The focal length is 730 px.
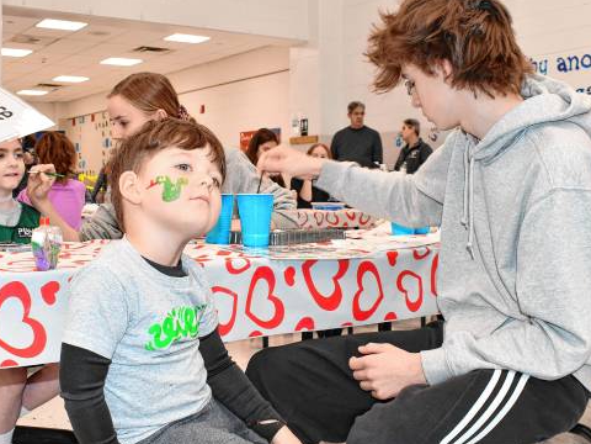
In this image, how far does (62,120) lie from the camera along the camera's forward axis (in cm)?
1757

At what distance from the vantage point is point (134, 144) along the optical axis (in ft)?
4.28

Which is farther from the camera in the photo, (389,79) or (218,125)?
(218,125)

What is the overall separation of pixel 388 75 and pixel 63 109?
56.5 feet

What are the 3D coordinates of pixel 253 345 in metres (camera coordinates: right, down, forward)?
(-0.23, 0.68, 4.03)

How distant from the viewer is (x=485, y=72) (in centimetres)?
130

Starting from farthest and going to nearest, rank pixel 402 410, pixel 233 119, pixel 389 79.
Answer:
pixel 233 119 > pixel 389 79 > pixel 402 410

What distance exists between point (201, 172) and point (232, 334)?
0.46 metres

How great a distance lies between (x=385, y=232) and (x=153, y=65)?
422 inches

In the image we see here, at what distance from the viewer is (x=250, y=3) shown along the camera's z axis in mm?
8941

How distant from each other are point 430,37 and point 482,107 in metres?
0.16

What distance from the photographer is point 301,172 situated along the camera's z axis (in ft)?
5.83

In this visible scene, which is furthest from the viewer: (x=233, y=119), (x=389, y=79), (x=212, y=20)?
(x=233, y=119)

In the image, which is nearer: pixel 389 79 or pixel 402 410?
pixel 402 410

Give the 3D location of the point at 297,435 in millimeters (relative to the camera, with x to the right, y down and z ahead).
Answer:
(3, 420, 1442)

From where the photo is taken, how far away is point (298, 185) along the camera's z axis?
687cm

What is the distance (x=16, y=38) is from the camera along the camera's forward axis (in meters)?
10.1

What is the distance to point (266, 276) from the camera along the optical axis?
1623mm

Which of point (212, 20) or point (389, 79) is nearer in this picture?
point (389, 79)

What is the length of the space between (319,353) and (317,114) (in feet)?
26.7

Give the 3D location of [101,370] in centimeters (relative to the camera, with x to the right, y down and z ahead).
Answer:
(-29, 22, 109)

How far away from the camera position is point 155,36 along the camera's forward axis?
32.6 feet

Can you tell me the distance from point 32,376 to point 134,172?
0.92 m
